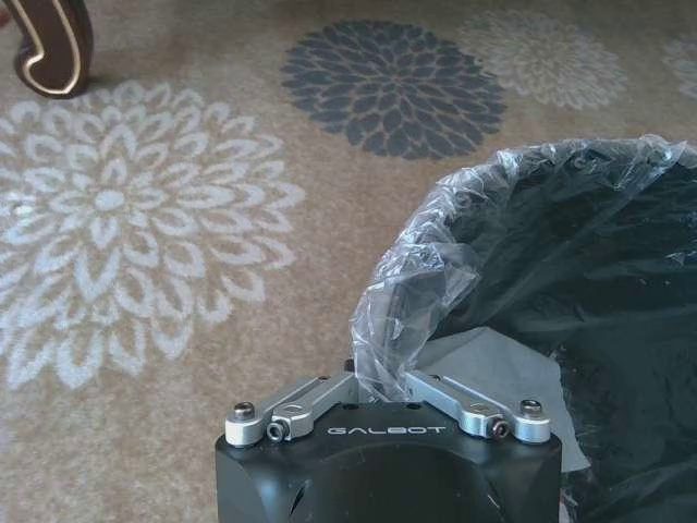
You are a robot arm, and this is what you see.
Query: From the camera, how far is the spot at [601, 166]?
Result: about 7.7 inches
Query: Which sits further from the lens, the spot at [442, 97] or the spot at [99, 343]?
Result: the spot at [442, 97]
Query: What distance separates the spot at [113, 99] from the camera?
Result: about 23.3 inches
Query: how far away is the spot at [419, 25] from the camera in this shot
Result: about 32.4 inches
Query: Estimate the camera's range to the spot at [60, 19].
Result: about 19.8 inches
Query: How far back from the lens is the spot at [74, 433]?
Result: about 14.4 inches
